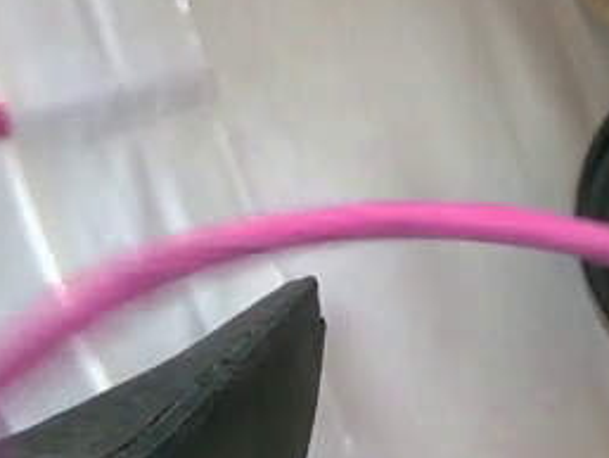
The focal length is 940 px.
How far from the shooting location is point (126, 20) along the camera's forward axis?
161 millimetres

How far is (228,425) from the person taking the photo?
10.5cm

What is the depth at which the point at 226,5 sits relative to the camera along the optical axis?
0.592ft

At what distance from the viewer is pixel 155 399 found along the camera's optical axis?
0.331ft

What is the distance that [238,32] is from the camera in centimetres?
18.2

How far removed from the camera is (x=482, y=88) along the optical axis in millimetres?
249

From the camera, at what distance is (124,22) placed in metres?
0.160

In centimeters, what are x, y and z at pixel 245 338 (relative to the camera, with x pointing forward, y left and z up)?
(12.0, 0.7, -1.3)

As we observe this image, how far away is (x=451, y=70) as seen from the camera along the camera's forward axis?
0.240 m

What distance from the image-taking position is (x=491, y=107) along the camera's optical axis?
0.251 m
